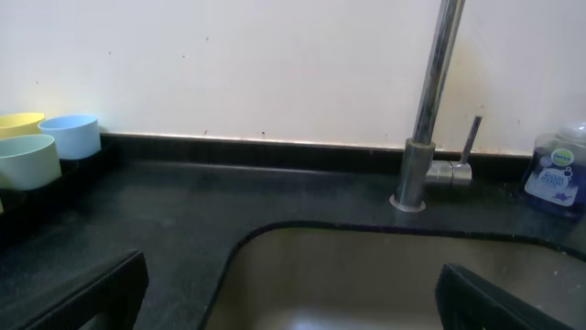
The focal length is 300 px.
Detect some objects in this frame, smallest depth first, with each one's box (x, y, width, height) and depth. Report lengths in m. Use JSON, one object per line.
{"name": "sink basin", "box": [202, 228, 384, 102], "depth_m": 0.329}
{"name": "black tray", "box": [0, 144, 119, 105], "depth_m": 0.355}
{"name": "light green cup", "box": [0, 134, 61, 56], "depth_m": 0.367}
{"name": "metal faucet", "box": [390, 0, 92, 212], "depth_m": 0.397}
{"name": "blue cup", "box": [38, 115, 63, 45], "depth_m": 0.460}
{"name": "yellow cup", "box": [0, 113, 44, 25], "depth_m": 0.513}

